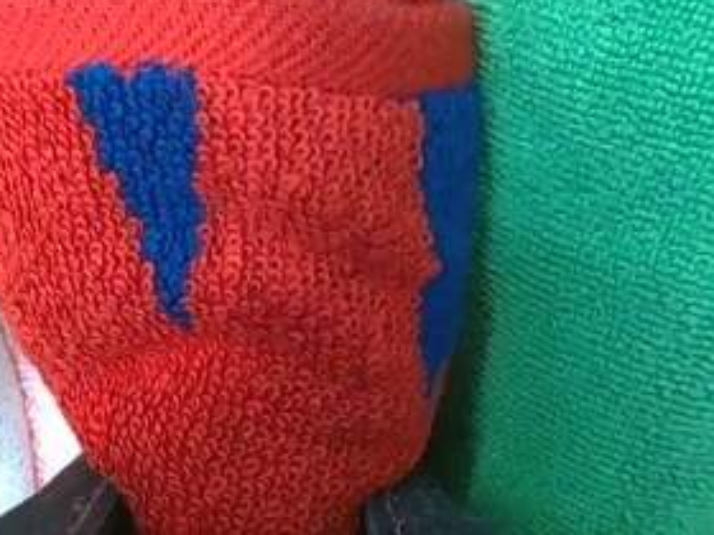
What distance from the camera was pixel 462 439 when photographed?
135mm

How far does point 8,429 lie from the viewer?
0.501 feet

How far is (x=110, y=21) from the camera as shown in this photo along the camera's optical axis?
94 mm

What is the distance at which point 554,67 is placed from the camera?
11.1 cm

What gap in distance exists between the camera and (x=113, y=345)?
10.5 cm

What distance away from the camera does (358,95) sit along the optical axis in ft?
0.33

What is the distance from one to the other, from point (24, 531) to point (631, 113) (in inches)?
3.03

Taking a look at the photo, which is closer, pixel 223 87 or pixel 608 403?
pixel 223 87

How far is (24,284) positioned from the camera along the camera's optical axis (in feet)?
0.34

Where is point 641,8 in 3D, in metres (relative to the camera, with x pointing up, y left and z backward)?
(0.026, -0.029, -0.105)

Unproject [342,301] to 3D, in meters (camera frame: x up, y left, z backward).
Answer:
(-0.004, 0.002, -0.105)

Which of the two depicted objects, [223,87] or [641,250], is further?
[641,250]

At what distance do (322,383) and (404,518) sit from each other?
0.68 inches

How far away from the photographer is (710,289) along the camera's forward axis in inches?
4.52

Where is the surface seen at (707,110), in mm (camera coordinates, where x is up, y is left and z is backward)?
(16, -36, -107)

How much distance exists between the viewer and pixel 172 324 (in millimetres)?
104

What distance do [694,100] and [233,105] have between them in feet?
0.16

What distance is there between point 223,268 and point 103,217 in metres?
0.01

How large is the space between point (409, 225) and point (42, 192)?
3.8 cm

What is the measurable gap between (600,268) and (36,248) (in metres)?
0.06
